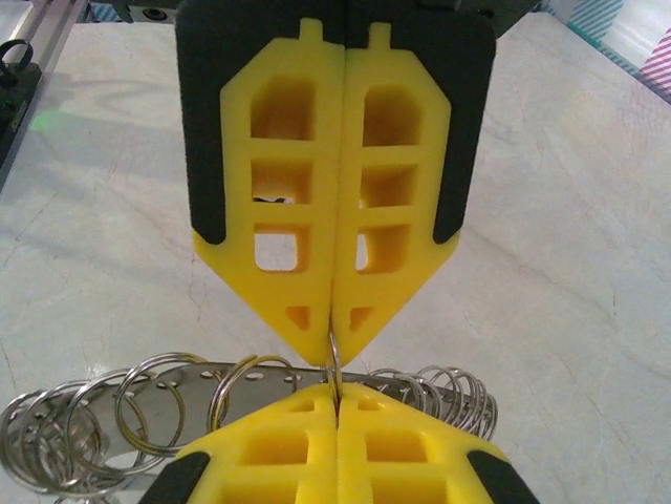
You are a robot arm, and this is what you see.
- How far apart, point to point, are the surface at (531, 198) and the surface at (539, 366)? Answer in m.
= 0.165
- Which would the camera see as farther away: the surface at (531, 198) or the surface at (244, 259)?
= surface at (531, 198)
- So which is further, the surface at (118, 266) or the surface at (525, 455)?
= surface at (118, 266)
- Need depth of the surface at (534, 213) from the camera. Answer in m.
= 0.353
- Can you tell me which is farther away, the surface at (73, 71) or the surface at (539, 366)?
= surface at (73, 71)
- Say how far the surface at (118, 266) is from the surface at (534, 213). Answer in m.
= 0.334
